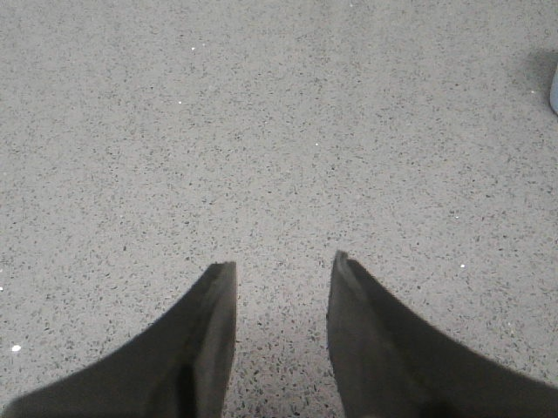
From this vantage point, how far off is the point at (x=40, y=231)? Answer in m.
Approx. 0.330 m.
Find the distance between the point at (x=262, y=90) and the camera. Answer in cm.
Approx. 40.1 cm.
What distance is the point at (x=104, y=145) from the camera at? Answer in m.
Approx. 0.375 m.
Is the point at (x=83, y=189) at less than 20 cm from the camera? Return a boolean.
False
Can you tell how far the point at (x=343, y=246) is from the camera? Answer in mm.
Approx. 307 mm.
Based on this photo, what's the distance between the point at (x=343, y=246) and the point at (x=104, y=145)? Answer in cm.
Approx. 22.4 cm.
